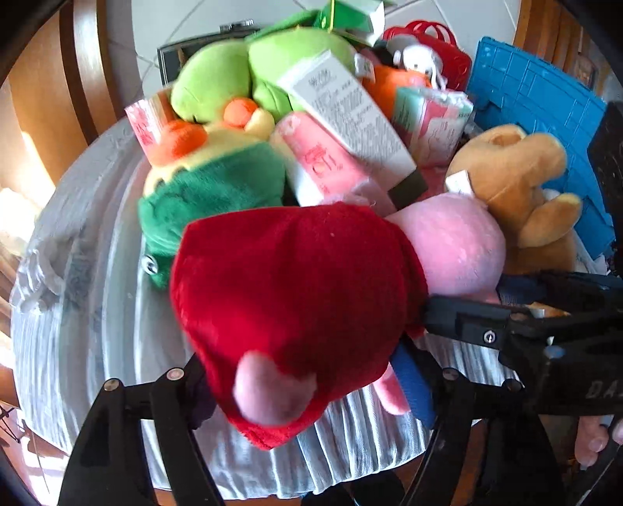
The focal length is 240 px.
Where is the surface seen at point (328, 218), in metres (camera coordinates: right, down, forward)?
(0.007, -0.017, 0.091)

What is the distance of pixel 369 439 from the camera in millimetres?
118

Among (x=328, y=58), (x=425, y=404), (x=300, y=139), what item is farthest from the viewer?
(x=300, y=139)

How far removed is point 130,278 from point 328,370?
187mm

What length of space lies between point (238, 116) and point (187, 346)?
0.18 metres

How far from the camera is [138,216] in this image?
20.2 centimetres

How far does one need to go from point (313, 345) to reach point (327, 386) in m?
0.02

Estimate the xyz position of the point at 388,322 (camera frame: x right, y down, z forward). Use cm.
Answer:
(3.0, 2.2, 8.7)

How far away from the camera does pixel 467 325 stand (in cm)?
8.1

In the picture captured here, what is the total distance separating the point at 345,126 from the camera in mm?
132

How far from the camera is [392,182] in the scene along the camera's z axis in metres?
0.16

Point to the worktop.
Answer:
[78,331]

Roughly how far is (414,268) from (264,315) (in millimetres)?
68

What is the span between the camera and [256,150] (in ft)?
0.47

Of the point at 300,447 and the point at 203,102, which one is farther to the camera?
the point at 203,102

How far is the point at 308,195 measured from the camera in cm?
15.5

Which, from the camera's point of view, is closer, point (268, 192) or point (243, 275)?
point (243, 275)

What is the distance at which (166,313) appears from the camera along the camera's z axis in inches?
6.07
